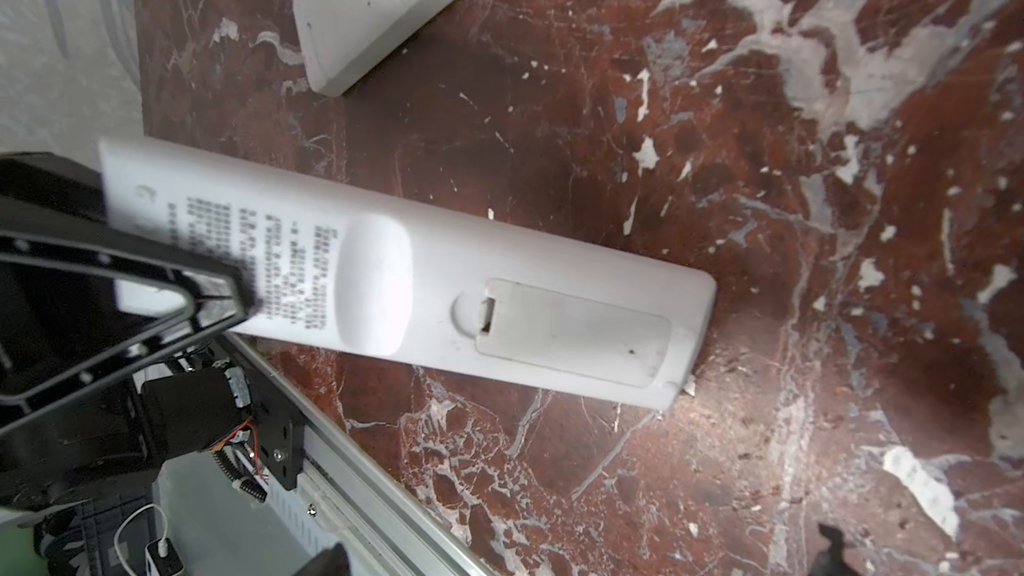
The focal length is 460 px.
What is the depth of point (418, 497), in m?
0.289
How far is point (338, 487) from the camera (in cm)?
34.6
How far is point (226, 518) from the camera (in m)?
0.505
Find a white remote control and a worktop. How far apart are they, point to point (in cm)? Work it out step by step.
White remote control: pixel (395, 268), depth ≈ 13.5 cm
Worktop: pixel (922, 255), depth ≈ 12.8 cm
Offset across the image ≈ 15.0 cm
Depth offset = 13.5 - 12.8 = 0.7 cm
Straight-line distance = √(offset across the image² + depth offset²) = √(15.0² + 0.7²) = 15.0 cm
